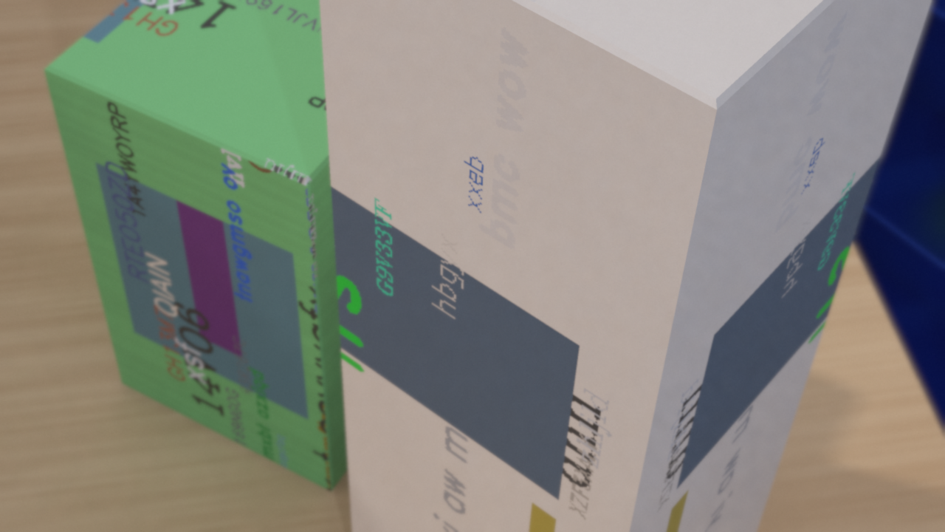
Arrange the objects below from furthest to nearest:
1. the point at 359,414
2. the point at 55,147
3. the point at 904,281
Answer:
the point at 904,281, the point at 55,147, the point at 359,414

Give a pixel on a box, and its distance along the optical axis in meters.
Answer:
(213, 216), 0.311 meters

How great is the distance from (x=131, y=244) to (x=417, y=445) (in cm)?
9.0

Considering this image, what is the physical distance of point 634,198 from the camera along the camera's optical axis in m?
0.20

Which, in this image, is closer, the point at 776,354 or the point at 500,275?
the point at 500,275

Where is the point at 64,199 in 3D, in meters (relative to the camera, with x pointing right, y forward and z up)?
(-0.121, 0.434, 0.020)

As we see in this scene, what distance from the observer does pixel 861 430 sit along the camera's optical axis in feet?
1.27

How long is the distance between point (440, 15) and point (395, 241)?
5.5 centimetres

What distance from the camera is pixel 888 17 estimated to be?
0.22 metres

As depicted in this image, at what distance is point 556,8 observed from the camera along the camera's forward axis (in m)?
0.19

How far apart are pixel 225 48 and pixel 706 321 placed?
134 mm

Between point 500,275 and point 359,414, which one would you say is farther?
point 359,414

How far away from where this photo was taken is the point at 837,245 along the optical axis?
0.27 meters

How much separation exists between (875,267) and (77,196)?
1438mm

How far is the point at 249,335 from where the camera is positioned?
337 millimetres

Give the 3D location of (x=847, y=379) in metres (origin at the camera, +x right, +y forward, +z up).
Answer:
(0.102, 0.398, -0.031)

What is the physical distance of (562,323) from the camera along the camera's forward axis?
23.4 centimetres

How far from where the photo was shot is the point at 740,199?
0.691 ft
